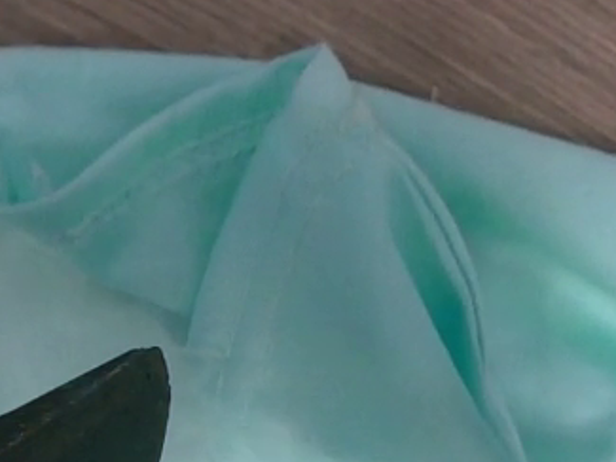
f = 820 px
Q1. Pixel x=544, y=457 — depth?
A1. 18.1cm

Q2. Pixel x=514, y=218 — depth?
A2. 17.5cm

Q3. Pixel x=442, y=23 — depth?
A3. 17.0cm

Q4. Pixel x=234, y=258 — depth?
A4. 16.6cm

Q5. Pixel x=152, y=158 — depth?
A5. 16.2cm

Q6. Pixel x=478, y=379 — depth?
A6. 16.8cm

